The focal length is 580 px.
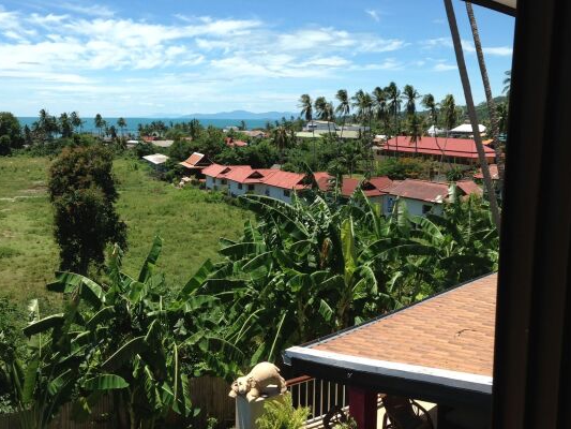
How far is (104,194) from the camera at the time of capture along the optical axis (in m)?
23.9

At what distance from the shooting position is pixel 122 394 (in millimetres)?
9726

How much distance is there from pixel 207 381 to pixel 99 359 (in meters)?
2.10

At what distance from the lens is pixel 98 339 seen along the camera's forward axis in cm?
940

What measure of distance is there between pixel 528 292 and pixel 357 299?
9912 mm

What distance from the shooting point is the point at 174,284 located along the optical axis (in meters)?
23.5

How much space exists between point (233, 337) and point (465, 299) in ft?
15.9

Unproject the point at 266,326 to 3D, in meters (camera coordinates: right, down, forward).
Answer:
(-0.35, 2.00, 10.44)

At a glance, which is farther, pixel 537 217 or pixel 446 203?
pixel 446 203

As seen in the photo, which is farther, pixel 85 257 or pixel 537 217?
pixel 85 257

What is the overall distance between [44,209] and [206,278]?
36.6 m

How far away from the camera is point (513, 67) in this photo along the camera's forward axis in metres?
1.24

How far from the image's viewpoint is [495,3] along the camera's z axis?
2250 mm

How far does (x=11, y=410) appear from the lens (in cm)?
957

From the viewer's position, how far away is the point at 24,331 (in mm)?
8303

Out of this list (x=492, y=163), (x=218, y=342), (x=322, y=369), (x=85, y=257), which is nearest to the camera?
(x=322, y=369)

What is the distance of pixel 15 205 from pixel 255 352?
3966cm

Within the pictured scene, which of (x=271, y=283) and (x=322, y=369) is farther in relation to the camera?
(x=271, y=283)

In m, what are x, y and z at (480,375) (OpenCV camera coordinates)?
(1.32, 1.09, 4.00)

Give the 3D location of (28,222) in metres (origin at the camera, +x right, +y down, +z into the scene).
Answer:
(-17.19, 0.54, 38.56)

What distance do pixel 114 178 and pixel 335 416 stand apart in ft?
72.0

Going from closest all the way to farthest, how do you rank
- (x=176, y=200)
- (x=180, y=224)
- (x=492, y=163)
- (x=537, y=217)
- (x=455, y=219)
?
1. (x=537, y=217)
2. (x=455, y=219)
3. (x=180, y=224)
4. (x=176, y=200)
5. (x=492, y=163)

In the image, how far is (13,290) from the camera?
24349 mm
